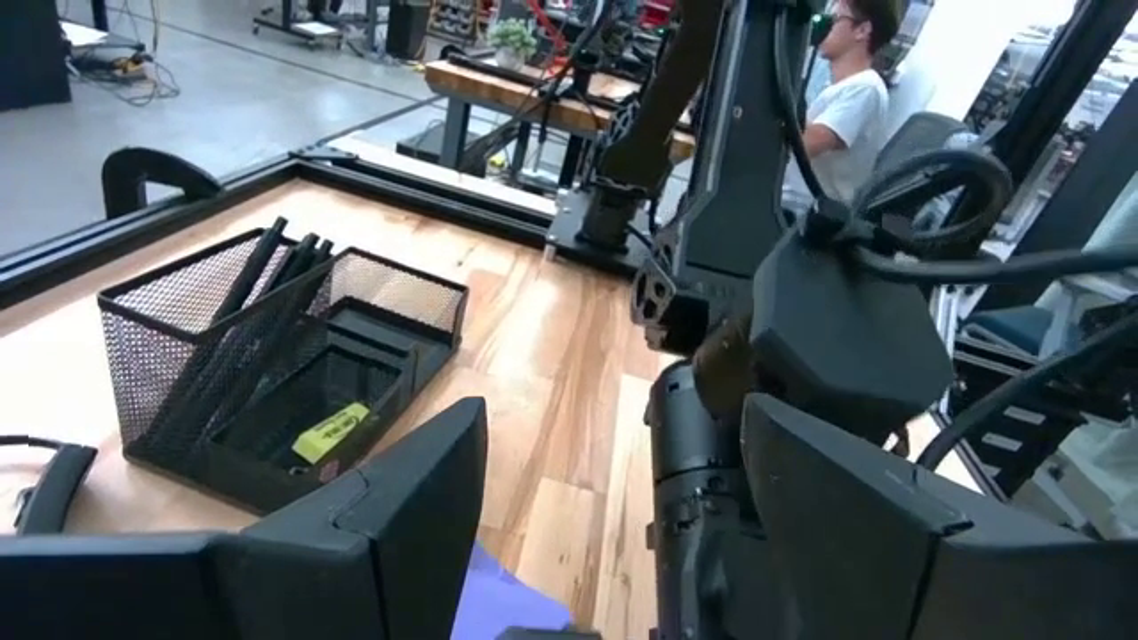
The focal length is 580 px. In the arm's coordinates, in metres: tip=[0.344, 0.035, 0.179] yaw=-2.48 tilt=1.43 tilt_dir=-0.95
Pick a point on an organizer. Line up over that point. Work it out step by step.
Organizer: pixel (313, 363)
Where the gripper would land: below the picture
Error right in the picture ~ -0.135 m
Error up in the picture ~ 0.214 m
Picture right, in the arm's axes = (cos(yaw), sin(yaw)) = (cos(-2.48), sin(-2.48)) = (-0.789, -0.614)
Picture up, in the arm's axes = (-sin(yaw), cos(yaw)) = (0.614, -0.789)
Move = error right * picture right + error up * picture up = -0.135 * (-0.789, -0.614) + 0.214 * (0.614, -0.789) = (0.238, -0.086) m
New position = tip + move = (0.344, 0.035) + (0.238, -0.086) = (0.582, -0.051) m
Distance to move = sqrt(0.238**2 + (-0.086)**2) = 0.253 m
Lined up to begin with (within 0.02 m)? 0.253 >= 0.02, so no
